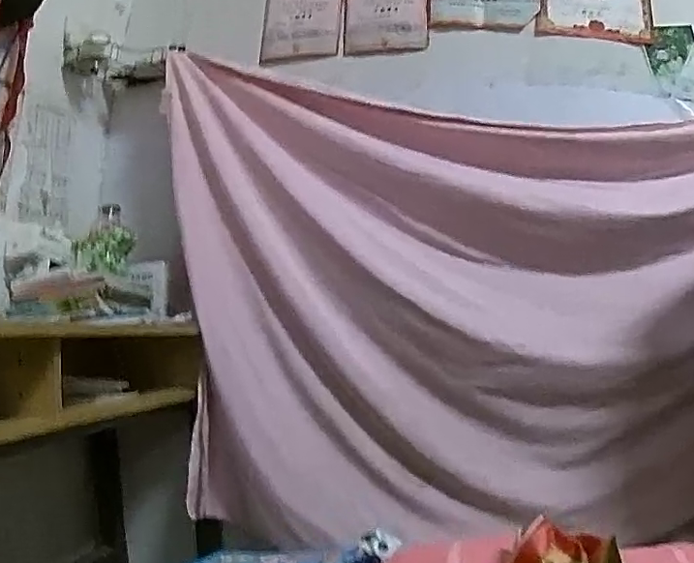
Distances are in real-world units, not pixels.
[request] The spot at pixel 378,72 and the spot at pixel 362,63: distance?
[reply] 4.8 cm.
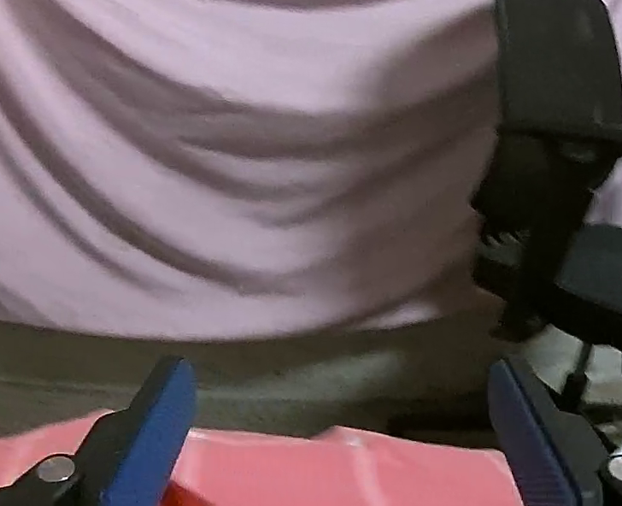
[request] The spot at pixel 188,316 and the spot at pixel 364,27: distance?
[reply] 62.7 cm.
